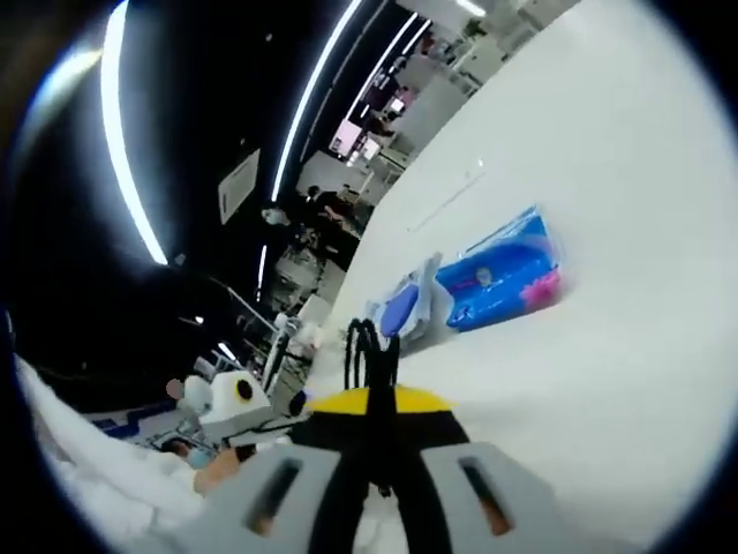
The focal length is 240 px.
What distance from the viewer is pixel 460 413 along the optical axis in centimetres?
18.2

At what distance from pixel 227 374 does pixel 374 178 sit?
3.246m

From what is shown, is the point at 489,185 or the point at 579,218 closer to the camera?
the point at 579,218

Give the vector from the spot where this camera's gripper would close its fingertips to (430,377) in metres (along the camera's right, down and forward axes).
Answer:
(0.044, 0.051, 0.118)

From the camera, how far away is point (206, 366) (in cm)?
370.7

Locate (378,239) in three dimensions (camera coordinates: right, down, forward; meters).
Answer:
(-0.004, -0.142, 0.827)

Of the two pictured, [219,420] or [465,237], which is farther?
[465,237]

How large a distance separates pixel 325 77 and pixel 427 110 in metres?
4.232

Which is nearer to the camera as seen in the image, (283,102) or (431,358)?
(431,358)

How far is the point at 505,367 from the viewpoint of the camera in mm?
168

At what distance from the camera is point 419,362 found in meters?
0.279

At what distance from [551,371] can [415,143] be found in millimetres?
1399

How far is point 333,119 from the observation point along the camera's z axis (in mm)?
4705

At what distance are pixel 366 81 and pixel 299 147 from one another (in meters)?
2.177

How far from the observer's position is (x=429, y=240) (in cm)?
43.2

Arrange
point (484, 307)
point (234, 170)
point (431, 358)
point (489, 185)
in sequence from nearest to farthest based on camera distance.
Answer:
1. point (484, 307)
2. point (431, 358)
3. point (489, 185)
4. point (234, 170)

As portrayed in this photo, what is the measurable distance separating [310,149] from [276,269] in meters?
3.175

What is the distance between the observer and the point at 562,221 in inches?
6.78

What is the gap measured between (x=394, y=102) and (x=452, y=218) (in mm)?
3266

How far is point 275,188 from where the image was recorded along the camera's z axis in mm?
4670

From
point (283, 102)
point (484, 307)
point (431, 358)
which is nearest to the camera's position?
point (484, 307)

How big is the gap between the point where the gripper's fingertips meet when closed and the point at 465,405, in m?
0.101

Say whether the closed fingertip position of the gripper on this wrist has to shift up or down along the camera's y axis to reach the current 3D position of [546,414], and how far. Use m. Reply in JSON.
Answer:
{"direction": "down", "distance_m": 0.034}

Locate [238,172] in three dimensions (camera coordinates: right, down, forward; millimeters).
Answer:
(-1970, -1500, 2691)

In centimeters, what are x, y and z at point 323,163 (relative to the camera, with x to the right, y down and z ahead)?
(-137.5, -285.4, 528.1)

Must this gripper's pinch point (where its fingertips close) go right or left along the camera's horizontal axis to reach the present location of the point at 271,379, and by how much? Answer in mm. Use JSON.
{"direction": "left", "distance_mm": 371}

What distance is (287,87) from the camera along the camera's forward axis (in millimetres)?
2702
